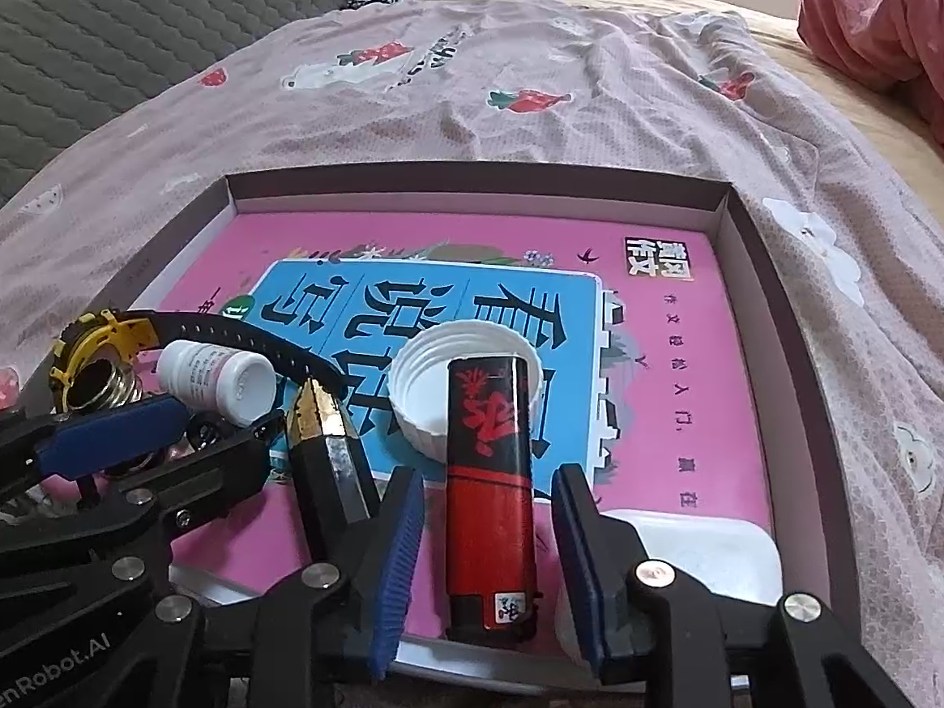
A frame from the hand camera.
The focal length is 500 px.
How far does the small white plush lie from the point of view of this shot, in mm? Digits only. Not visible
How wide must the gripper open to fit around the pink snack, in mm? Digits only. No pink snack in this image
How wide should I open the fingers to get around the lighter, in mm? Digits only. 23
